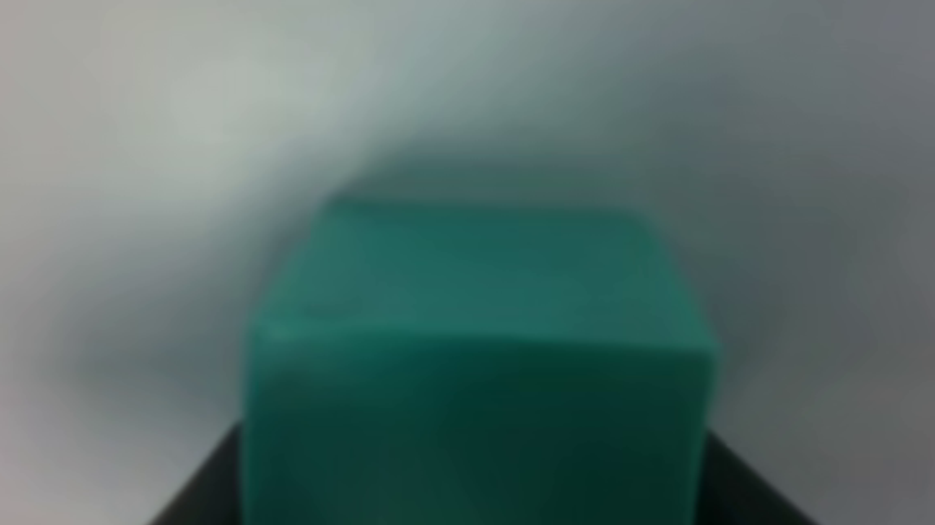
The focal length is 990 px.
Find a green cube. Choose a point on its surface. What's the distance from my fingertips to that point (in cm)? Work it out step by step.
Where the fingertips would meet: at (438, 460), depth: about 12.0 cm
Green cube: at (480, 392), depth: about 9.0 cm
Forward = object depth - fingertip depth = 9.0 - 12.0 = -3.0 cm
Right of the fingertips: about 0.3 cm
Down from the fingertips: about -1.4 cm
Straight-line distance = sqrt(forward^2 + right^2 + down^2) = sqrt((-3.0)^2 + 0.3^2 + (-1.4)^2) = 3.3 cm
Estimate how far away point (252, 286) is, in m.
0.120
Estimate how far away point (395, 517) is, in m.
0.093
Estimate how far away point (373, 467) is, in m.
0.092
